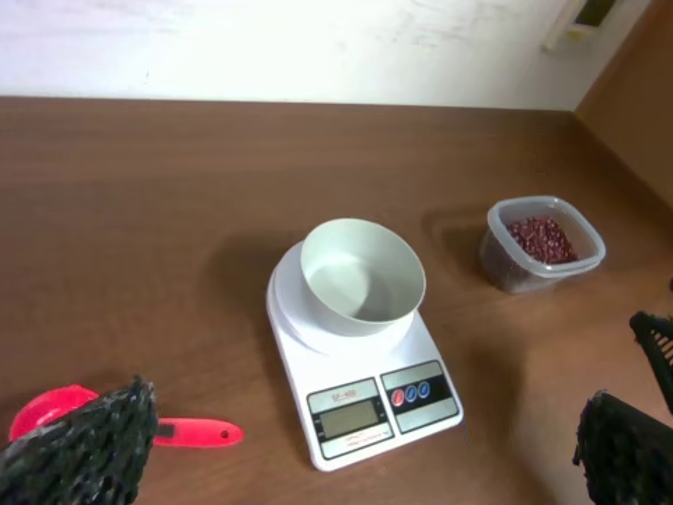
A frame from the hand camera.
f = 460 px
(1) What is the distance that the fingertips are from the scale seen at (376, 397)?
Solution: 328 mm
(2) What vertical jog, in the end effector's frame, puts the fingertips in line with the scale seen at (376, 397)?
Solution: down by 224 mm
